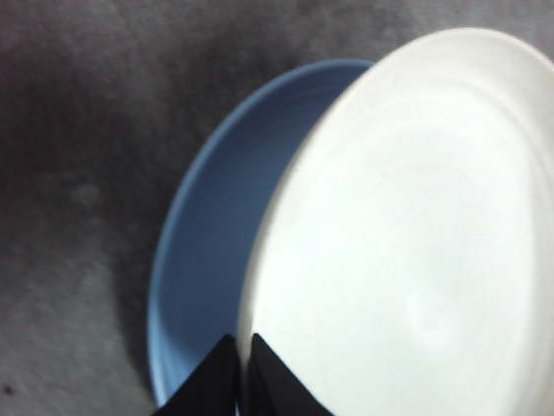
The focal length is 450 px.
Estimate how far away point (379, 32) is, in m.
0.228
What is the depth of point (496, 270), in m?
0.202
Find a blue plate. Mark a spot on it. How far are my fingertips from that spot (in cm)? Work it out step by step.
Where the fingertips would meet: at (246, 347), depth ≈ 12.3 cm
Blue plate: at (207, 259), depth ≈ 18.0 cm
Ahead = object depth - fingertip depth = 18.0 - 12.3 = 5.7 cm
Right of the fingertips ≈ -1.5 cm
Down from the fingertips ≈ -2.2 cm
Distance = sqrt(ahead^2 + right^2 + down^2) = sqrt(5.7^2 + (-1.5)^2 + (-2.2)^2) = 6.3 cm
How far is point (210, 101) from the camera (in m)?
0.181
